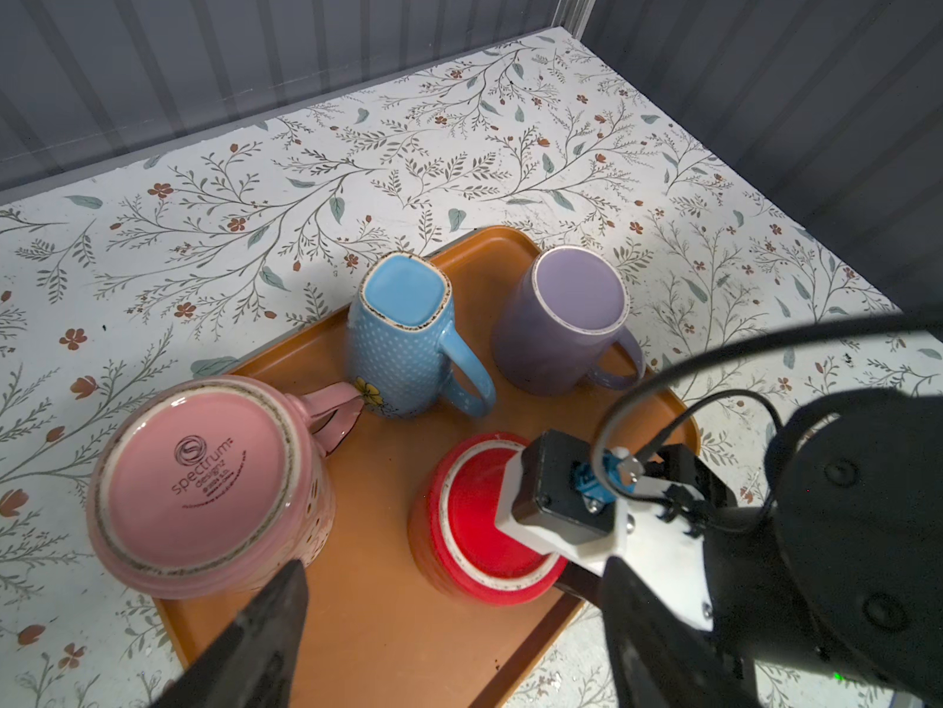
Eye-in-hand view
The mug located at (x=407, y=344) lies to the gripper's left.
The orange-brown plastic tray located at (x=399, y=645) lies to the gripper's left.
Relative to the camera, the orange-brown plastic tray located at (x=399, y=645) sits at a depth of 247 mm.
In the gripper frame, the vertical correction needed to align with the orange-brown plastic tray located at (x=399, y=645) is 175 mm down.
